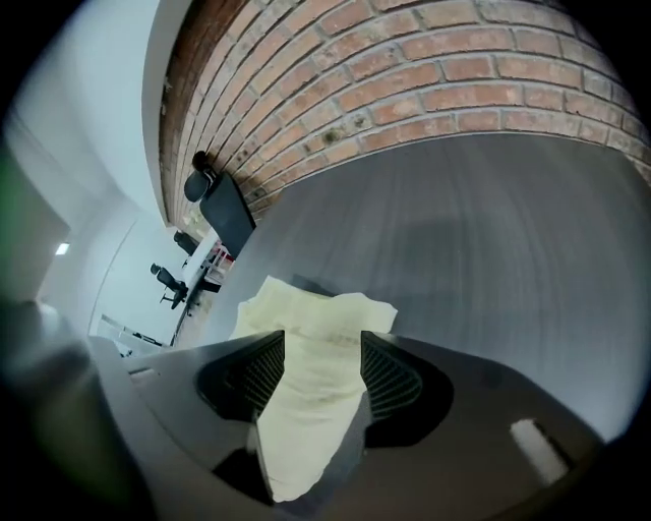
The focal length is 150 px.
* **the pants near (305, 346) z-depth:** 0.175 metres
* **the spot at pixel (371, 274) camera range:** 0.190 metres
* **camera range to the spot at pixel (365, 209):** 0.262 metres
